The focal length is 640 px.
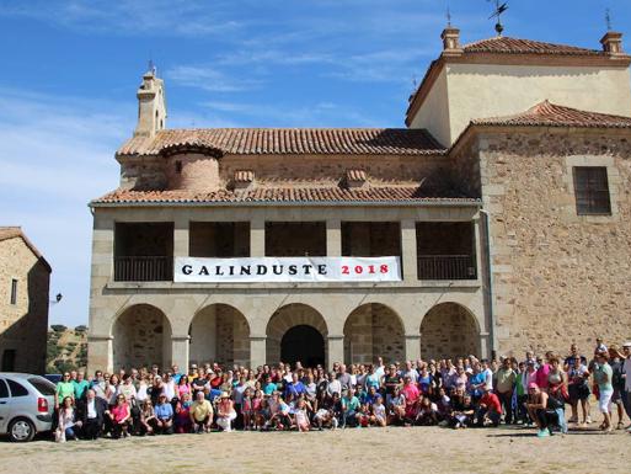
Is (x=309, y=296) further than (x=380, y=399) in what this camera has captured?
Yes

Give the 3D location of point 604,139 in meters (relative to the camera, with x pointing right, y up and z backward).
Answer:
(7.78, 2.62, -17.43)

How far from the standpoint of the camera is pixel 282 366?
12.9 meters

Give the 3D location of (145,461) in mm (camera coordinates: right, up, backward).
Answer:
(-2174, -2866, -8159)

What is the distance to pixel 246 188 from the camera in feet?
61.2

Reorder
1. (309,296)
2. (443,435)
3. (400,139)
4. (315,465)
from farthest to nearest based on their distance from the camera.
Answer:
(400,139) > (309,296) > (443,435) > (315,465)

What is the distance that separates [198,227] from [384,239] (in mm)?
5416

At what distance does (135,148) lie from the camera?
19.4m

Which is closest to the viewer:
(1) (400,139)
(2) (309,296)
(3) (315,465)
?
(3) (315,465)

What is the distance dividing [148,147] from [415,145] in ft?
27.4

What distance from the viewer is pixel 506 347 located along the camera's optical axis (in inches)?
633

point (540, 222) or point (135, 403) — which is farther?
point (540, 222)

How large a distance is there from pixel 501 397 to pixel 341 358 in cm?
510

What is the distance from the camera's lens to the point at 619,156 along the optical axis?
17396mm

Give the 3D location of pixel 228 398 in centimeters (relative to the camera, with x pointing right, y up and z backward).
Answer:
(-156, -288, -1143)

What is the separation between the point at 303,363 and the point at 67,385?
8136 millimetres

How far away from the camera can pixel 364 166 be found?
19.7 m

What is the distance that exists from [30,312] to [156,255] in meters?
6.44

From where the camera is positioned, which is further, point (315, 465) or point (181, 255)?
point (181, 255)

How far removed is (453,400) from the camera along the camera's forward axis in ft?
38.5

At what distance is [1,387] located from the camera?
33.2ft

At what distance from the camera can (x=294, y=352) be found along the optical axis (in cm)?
1779

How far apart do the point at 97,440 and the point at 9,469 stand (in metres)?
2.99
